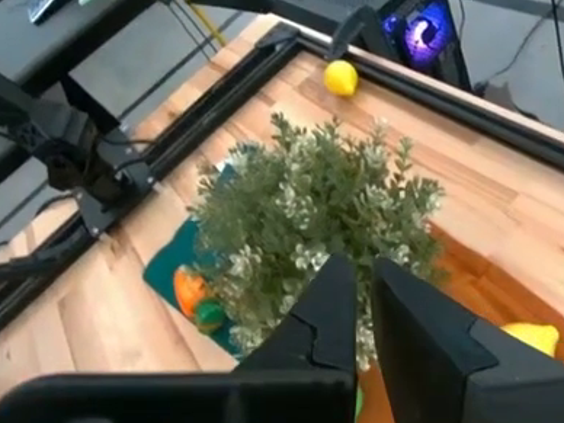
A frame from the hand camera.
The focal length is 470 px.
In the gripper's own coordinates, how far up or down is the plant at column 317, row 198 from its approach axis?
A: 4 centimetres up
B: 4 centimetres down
B: 4 centimetres down

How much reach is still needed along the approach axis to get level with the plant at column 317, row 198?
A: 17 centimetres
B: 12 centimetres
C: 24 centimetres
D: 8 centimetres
A: 17 centimetres

